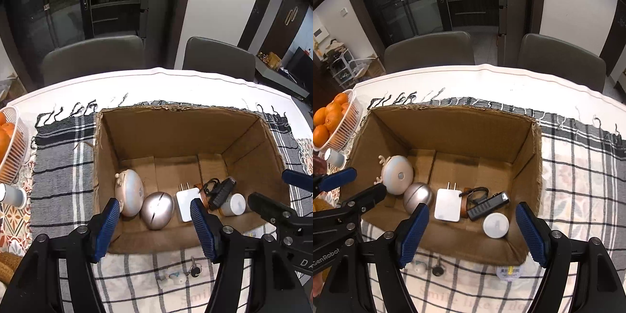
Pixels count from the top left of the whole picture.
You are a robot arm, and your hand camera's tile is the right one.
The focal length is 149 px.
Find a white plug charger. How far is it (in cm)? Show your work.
Position in the image: (447, 205)
Edge pixels: (446, 221), (450, 189)
Size in the image = √((450 - 446)² + (221 - 189)²) = 32 px
Real size ≈ 5.6 cm
Depth = focal length · real size / size in the image = 149 · 5.6 / 32 = 26.1 cm
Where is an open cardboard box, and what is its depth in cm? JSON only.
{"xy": [455, 130], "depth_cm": 20.3}
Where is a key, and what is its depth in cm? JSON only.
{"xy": [437, 267], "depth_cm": 22.8}
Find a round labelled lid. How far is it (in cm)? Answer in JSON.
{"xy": [509, 272], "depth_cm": 20.5}
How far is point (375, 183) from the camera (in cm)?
21.0
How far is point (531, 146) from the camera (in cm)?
15.4
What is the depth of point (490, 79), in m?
0.380
